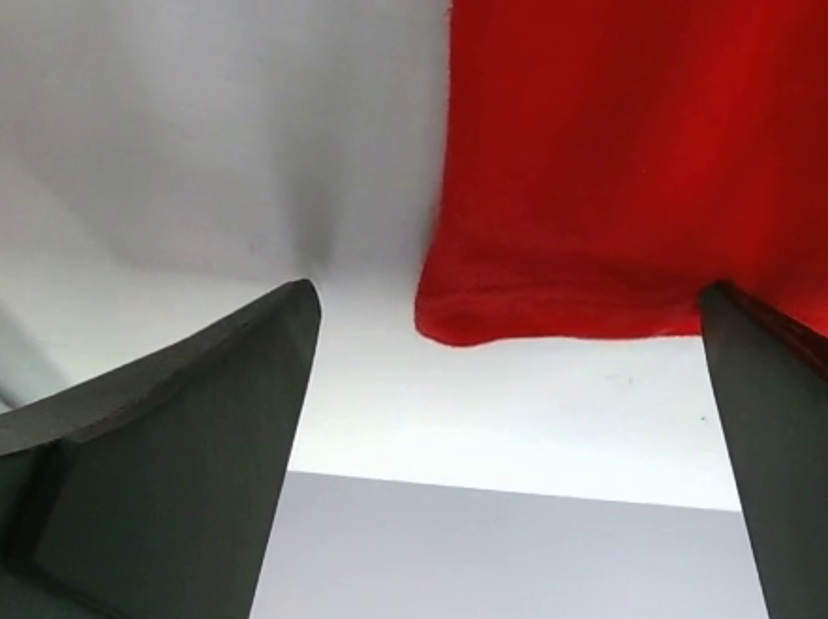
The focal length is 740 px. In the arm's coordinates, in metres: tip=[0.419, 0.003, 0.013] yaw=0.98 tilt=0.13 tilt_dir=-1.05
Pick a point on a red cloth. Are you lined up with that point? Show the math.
Red cloth: pixel (783, 4)
Going straight down, the gripper lands at: (506, 299)
Gap right in the image ≈ 0.033 m
Gap up in the image ≈ 0.076 m
Image right, in the arm's axes = (cos(yaw), sin(yaw)) = (cos(0.98), sin(0.98)) = (0.557, 0.830)
Image up, in the arm's axes = (-sin(yaw), cos(yaw)) = (-0.830, 0.557)
Move = gap right * image right + gap up * image up = 0.033 * (0.557, 0.830) + 0.076 * (-0.830, 0.557) = (-0.045, 0.070) m
Target = tip + move = (0.419, 0.003) + (-0.045, 0.070) = (0.374, 0.073) m
Length of the move = sqrt((-0.045)^2 + 0.070^2) = 0.083 m
Lined up (within 0.02 m)? 0.083 >= 0.02, so no
